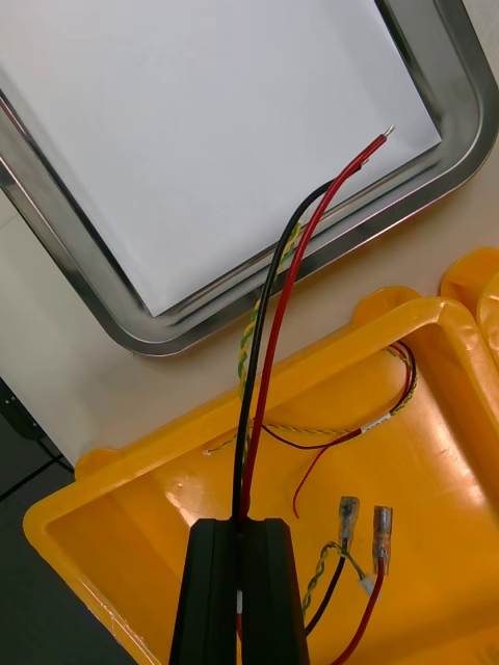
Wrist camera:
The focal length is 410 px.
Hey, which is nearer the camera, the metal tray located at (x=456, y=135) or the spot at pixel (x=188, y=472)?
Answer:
the metal tray located at (x=456, y=135)
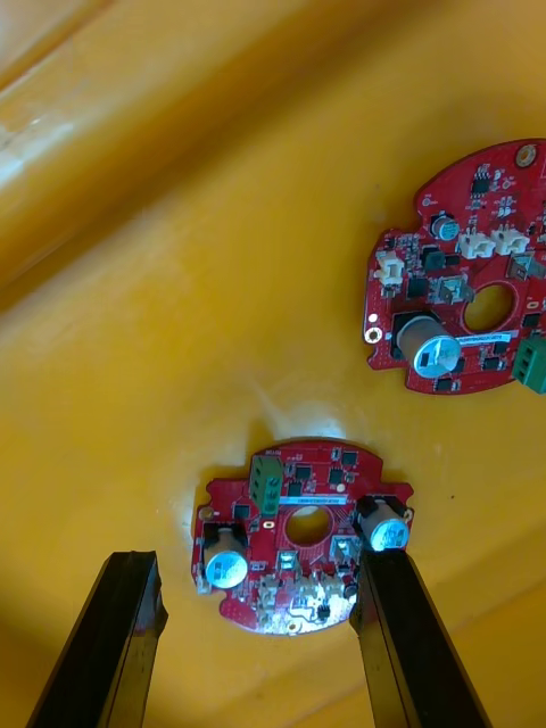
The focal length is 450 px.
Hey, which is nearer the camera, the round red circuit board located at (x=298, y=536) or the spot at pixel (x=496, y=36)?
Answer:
the spot at pixel (x=496, y=36)
